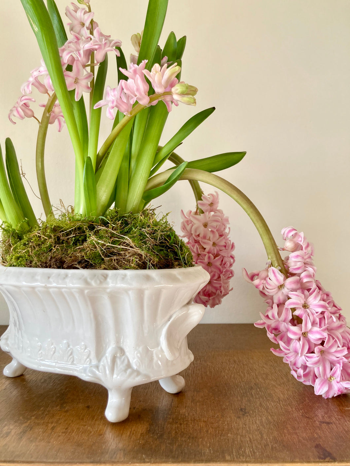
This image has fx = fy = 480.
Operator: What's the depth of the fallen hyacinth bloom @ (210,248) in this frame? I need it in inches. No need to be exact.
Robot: 17
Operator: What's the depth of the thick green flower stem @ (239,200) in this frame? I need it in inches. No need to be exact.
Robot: 15
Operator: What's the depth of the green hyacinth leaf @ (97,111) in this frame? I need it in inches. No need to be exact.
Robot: 15
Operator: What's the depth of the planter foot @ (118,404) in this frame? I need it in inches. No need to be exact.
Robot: 13
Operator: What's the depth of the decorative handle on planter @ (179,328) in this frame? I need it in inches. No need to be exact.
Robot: 13
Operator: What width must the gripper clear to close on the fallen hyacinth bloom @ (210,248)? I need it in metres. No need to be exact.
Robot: 0.04
